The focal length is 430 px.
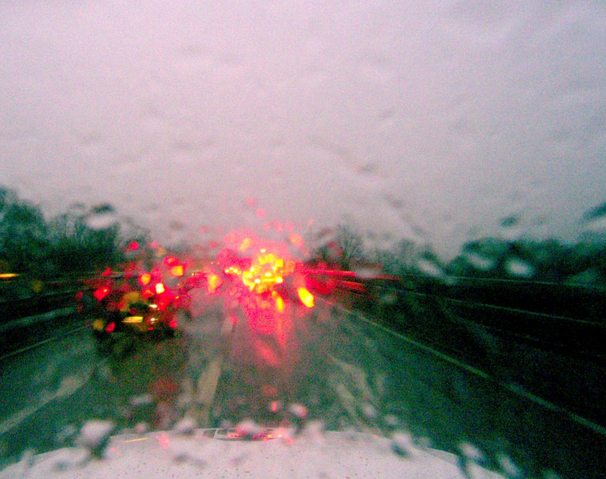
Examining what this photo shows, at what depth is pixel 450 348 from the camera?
795 cm

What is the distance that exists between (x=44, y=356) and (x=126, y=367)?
134 cm

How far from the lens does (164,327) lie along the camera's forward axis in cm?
760

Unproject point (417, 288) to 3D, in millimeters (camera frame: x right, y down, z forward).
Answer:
(2929, 1295, 12102)

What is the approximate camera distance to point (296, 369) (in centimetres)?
621

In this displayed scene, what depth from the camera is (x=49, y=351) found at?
21.4ft

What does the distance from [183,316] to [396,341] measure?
4.90 metres

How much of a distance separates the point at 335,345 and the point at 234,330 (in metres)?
2.81

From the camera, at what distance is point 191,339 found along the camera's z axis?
8326 mm

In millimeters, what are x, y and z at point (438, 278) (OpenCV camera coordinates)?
(2929, 886, 10242)

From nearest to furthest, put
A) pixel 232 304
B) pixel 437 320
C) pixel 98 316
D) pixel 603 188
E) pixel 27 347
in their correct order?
pixel 603 188, pixel 98 316, pixel 27 347, pixel 437 320, pixel 232 304

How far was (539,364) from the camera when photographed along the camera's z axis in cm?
676

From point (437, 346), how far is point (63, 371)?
6.54 meters

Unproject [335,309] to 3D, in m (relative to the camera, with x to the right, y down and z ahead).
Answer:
(1.00, 2.37, 15.02)

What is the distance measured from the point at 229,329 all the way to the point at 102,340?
3564mm

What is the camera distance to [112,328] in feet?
23.4

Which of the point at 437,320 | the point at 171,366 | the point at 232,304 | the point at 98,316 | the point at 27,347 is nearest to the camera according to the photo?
the point at 171,366

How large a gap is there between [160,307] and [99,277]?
1237mm

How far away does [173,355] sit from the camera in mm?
7191

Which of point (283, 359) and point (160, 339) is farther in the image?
point (160, 339)

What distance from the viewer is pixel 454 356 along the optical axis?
746 centimetres

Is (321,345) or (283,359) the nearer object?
(283,359)

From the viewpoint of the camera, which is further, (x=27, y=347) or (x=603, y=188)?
(x=27, y=347)
